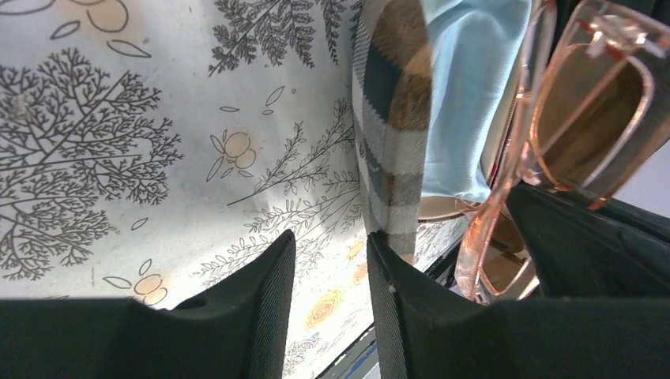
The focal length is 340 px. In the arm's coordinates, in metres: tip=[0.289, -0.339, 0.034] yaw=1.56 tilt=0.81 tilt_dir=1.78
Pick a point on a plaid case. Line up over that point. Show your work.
Plaid case: at (392, 79)
Going straight down, the gripper lands at: (294, 208)
Offset right in the picture ≈ 0.009 m
Offset up in the picture ≈ 0.072 m
Picture right, in the arm's axes = (cos(yaw), sin(yaw)) = (cos(1.56), sin(1.56)) = (0.011, 1.000)
Picture up, in the arm's axes = (-sin(yaw), cos(yaw)) = (-1.000, 0.011)
Move = offset right · picture right + offset up · picture up = 0.009 · (0.011, 1.000) + 0.072 · (-1.000, 0.011) = (-0.072, 0.010) m
Target = tip + move = (0.289, -0.339) + (-0.072, 0.010) = (0.217, -0.329) m
Distance to move = √((-0.072)² + 0.010²) = 0.073 m
Lined up to begin with (within 0.02 m)? 0.073 ≥ 0.02, so no
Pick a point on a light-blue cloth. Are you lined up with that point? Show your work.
Light-blue cloth: at (476, 27)
Going straight down, the gripper lands at: (294, 208)
Offset right in the picture ≈ 0.074 m
Offset up in the picture ≈ 0.074 m
Picture right, in the arm's axes = (cos(yaw), sin(yaw)) = (cos(1.56), sin(1.56)) = (0.011, 1.000)
Picture up, in the arm's axes = (-sin(yaw), cos(yaw)) = (-1.000, 0.011)
Move = offset right · picture right + offset up · picture up = 0.074 · (0.011, 1.000) + 0.074 · (-1.000, 0.011) = (-0.073, 0.075) m
Target = tip + move = (0.289, -0.339) + (-0.073, 0.075) = (0.216, -0.264) m
Distance to move = √((-0.073)² + 0.075²) = 0.105 m
Lined up (within 0.02 m)? 0.105 ≥ 0.02, so no
